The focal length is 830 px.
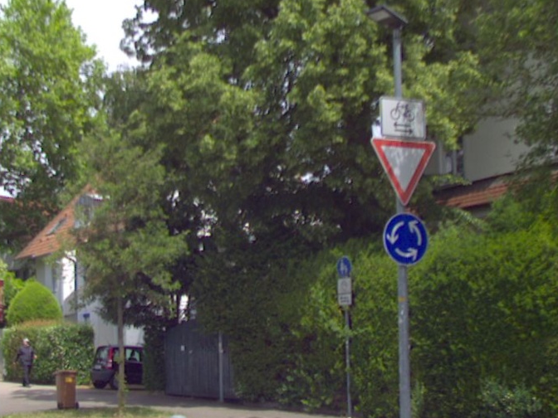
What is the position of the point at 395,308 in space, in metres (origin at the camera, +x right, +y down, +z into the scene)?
(2.16, 1.85, 15.98)

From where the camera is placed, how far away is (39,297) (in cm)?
3203

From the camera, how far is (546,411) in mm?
13327

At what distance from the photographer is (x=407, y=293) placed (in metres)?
15.8

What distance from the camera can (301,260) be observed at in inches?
759

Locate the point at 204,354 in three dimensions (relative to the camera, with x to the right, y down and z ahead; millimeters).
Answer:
(-1926, 3696, 21435)

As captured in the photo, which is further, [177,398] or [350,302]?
[177,398]

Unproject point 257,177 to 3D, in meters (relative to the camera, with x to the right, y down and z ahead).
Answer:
(-0.49, -0.64, 18.37)

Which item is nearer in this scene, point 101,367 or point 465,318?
point 465,318

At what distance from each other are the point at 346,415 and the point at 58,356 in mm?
14457

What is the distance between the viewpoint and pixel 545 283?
13557 mm

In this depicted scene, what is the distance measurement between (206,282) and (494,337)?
7.68m

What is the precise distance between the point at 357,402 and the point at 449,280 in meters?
3.48

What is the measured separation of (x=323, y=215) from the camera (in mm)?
19208

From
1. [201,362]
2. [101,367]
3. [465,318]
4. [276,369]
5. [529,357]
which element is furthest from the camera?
[101,367]

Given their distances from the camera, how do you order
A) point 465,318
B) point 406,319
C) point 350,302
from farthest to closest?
point 350,302, point 406,319, point 465,318

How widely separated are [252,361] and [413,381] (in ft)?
15.8

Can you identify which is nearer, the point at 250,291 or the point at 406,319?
the point at 406,319

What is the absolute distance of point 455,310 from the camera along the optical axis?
1489 cm

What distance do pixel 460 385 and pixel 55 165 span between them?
38.8 meters

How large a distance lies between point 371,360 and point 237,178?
4900 mm

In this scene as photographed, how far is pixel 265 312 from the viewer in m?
18.7

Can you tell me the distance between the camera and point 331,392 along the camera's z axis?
1741cm
